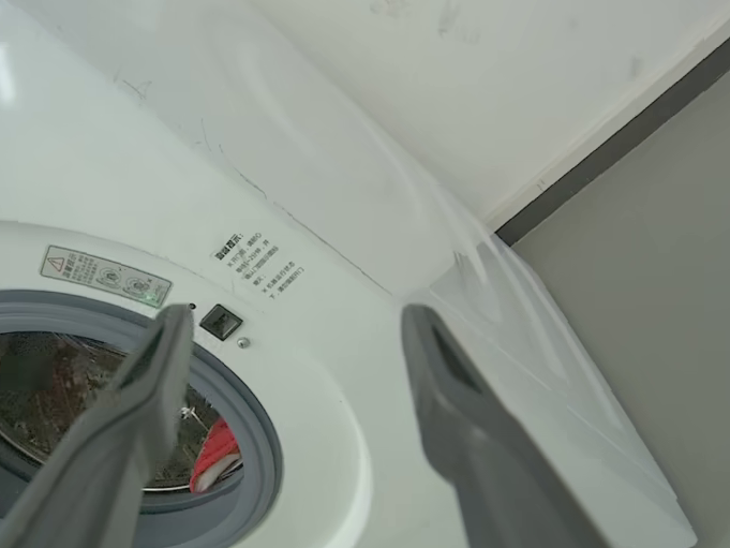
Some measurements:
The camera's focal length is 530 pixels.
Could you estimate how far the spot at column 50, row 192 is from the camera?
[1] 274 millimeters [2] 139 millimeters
[1]
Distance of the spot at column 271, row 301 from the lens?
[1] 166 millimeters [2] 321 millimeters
[2]
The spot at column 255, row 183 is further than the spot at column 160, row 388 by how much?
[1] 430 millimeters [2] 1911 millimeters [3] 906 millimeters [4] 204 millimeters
[4]
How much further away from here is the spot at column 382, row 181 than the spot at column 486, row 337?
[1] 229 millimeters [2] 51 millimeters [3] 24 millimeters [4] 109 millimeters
[4]
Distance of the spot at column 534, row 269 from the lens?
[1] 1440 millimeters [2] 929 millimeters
[2]
